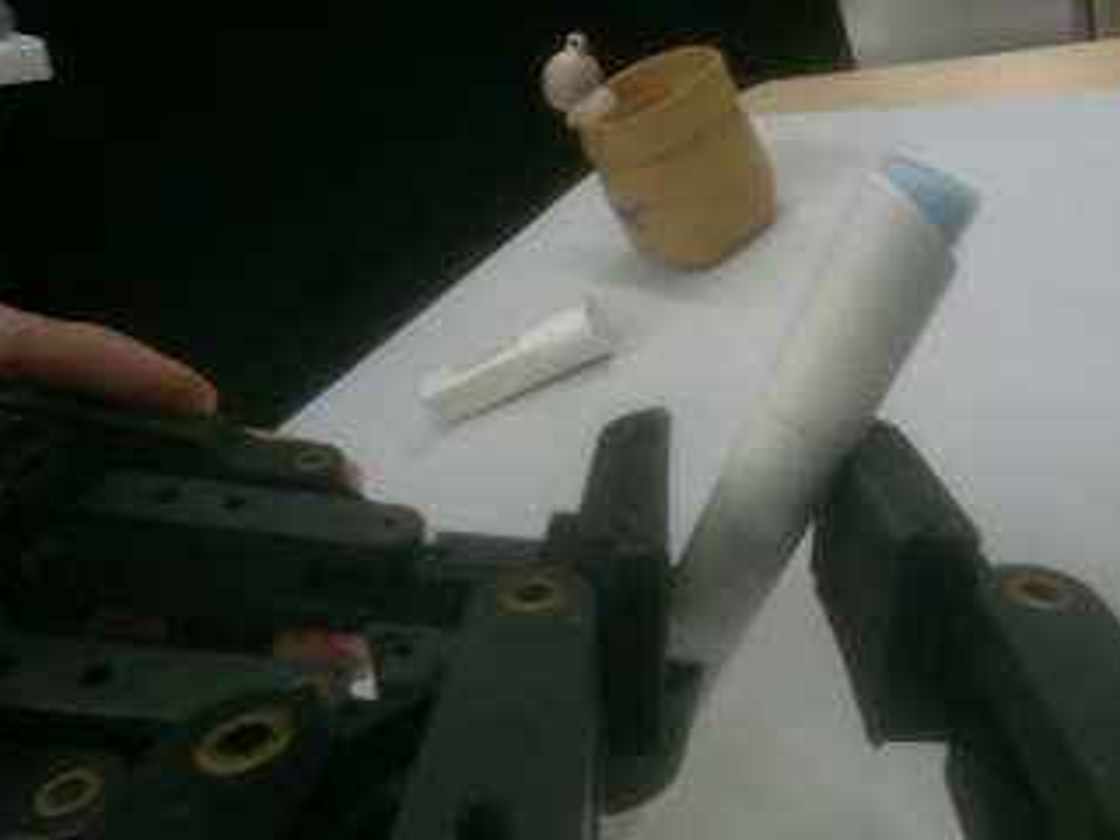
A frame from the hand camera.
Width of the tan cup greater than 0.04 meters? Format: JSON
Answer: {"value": true}
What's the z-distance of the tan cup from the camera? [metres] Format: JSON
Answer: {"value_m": 0.320}
